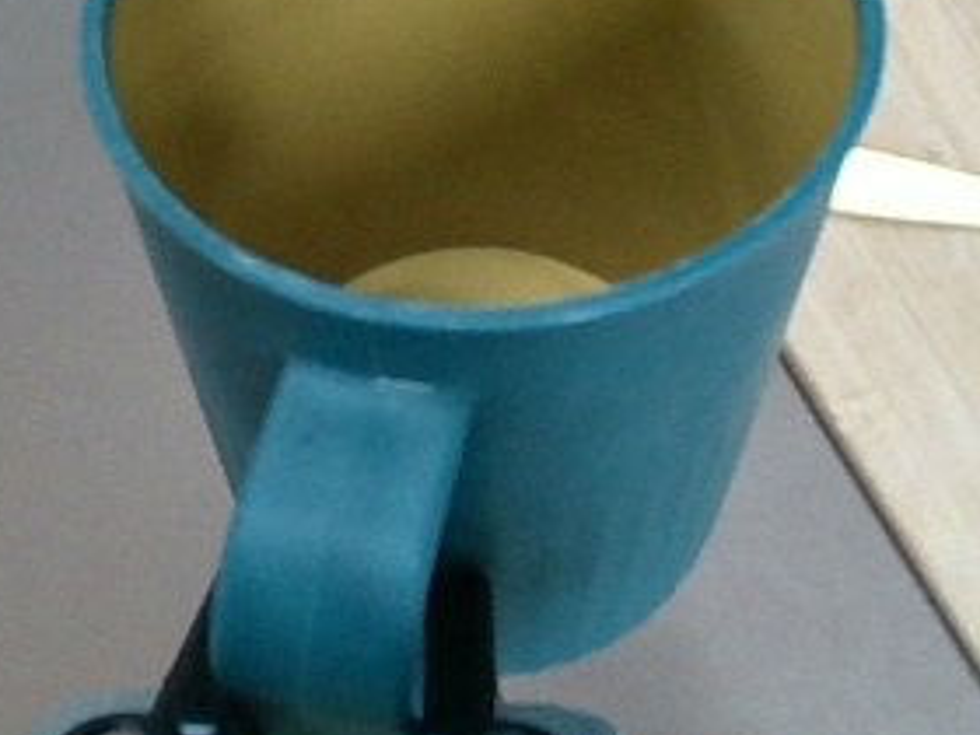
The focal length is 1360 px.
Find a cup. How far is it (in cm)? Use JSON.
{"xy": [481, 64], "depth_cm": 19.0}
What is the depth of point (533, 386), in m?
0.122
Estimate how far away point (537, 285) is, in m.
0.215
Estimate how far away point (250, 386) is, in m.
0.136
